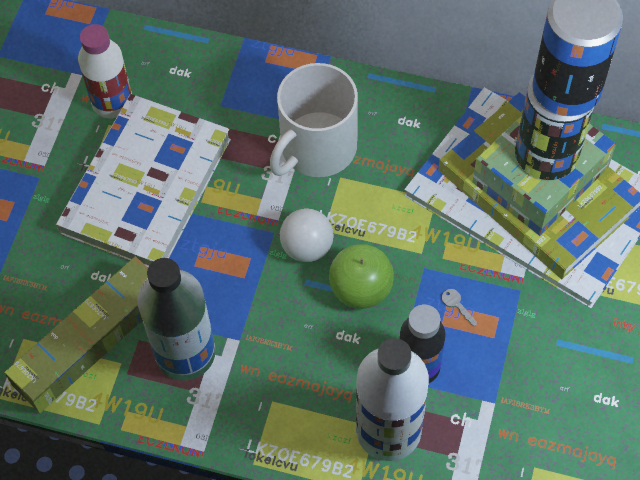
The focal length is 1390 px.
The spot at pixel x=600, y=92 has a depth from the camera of 1.30 m.
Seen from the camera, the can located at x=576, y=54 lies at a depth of 1.22 m.
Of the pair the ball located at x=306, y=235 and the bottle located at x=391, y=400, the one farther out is the ball.
